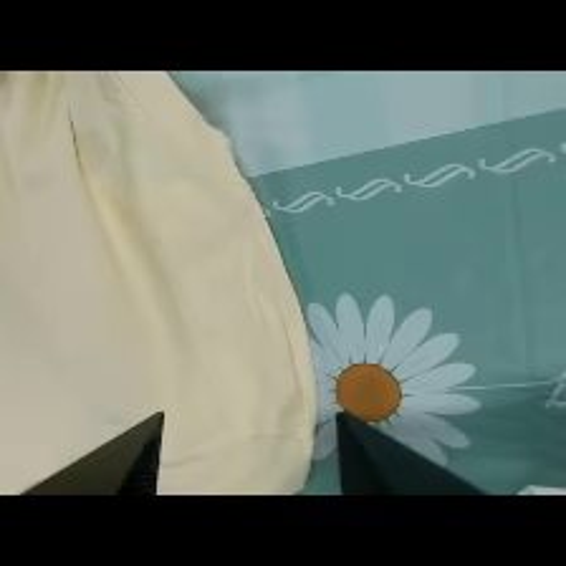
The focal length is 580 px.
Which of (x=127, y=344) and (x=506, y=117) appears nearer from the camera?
(x=506, y=117)

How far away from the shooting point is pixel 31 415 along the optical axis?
1.469ft

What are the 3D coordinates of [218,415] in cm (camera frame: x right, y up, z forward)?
(-1.8, -6.8, 39.0)

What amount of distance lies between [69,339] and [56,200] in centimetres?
9.8

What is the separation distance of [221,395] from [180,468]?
0.063 metres

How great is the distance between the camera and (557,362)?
0.326 meters

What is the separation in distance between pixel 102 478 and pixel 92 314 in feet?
0.892

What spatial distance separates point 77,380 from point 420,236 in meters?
0.259

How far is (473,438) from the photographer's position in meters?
0.341

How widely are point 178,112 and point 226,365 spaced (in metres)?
0.159

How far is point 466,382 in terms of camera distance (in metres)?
0.339

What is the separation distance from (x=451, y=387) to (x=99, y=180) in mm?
249

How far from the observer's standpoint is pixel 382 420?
0.365 metres

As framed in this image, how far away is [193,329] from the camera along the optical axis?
0.383m

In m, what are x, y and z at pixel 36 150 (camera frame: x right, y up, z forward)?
(-0.133, 0.104, 0.368)

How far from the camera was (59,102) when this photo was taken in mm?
350

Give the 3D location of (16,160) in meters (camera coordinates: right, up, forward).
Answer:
(-0.148, 0.100, 0.375)

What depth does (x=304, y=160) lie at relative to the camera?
1.062 ft

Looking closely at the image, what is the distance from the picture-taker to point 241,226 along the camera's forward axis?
1.143 ft
